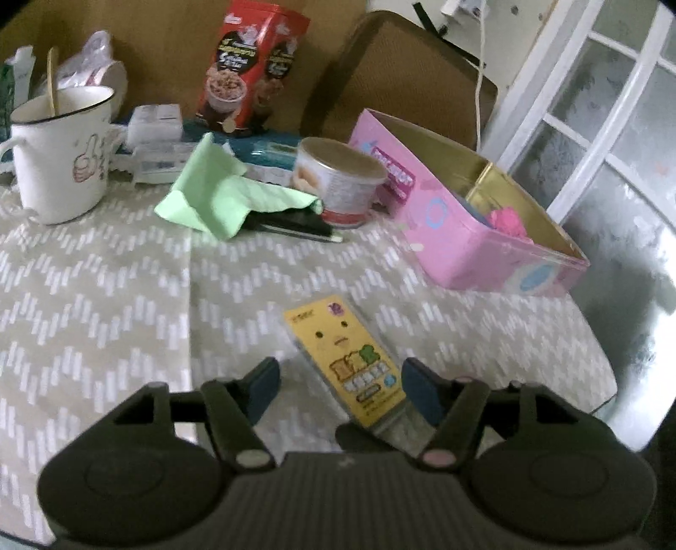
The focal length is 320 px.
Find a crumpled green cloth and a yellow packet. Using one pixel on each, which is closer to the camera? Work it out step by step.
Crumpled green cloth: at (220, 198), depth: about 22.3 cm
Yellow packet: at (343, 360), depth: about 17.3 cm
Compare the depths: 17.3 < 22.3
Closer: yellow packet
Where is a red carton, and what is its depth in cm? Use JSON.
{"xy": [249, 72], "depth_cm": 30.3}
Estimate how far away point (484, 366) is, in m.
0.22
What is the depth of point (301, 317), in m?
0.18
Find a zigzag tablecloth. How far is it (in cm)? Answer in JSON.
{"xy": [106, 304], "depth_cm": 13.8}
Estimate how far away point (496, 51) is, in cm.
46.4
